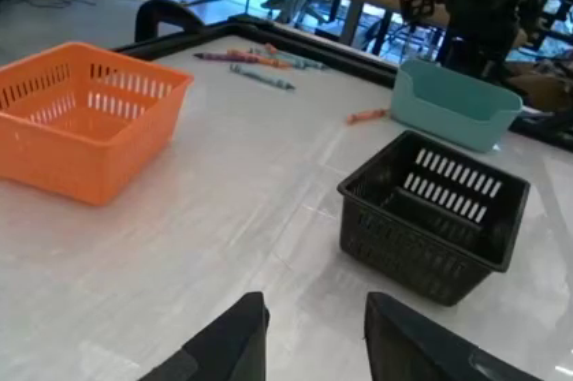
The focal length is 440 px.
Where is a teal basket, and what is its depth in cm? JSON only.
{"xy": [442, 89], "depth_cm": 59.1}
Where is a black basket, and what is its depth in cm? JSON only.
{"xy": [432, 205], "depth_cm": 39.7}
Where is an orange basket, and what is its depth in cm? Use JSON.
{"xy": [66, 116], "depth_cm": 38.7}
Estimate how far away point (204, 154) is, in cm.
39.8
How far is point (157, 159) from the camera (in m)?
0.375
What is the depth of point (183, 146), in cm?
40.1
